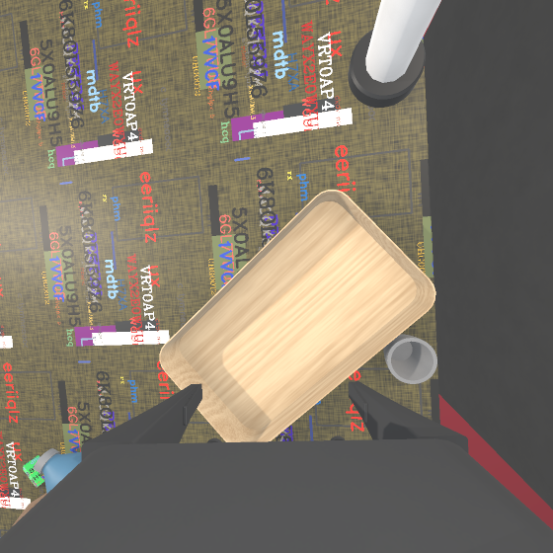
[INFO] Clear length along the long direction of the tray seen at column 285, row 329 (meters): 0.325
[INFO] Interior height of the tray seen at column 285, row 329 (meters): 0.049
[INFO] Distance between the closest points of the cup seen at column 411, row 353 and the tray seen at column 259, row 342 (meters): 0.006
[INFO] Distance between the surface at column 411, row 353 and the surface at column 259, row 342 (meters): 0.210
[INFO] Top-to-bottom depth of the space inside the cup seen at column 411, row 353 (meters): 0.042
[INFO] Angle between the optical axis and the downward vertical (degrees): 9
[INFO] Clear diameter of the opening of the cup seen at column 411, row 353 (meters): 0.047
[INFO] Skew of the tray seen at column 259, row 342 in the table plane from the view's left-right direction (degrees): 43
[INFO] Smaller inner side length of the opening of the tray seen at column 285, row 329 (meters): 0.184
